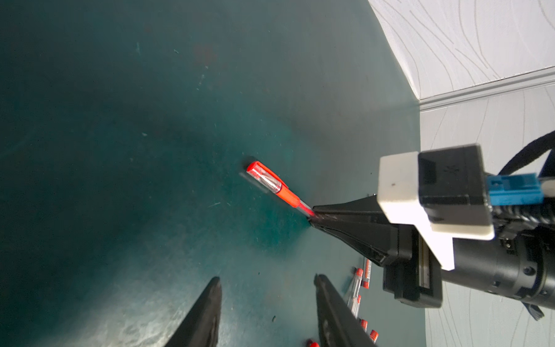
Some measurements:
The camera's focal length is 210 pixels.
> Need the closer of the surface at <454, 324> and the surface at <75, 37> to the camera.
surface at <75, 37>
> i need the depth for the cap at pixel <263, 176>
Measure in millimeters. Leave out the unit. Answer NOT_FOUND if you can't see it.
174
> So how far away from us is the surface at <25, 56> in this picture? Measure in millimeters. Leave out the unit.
82
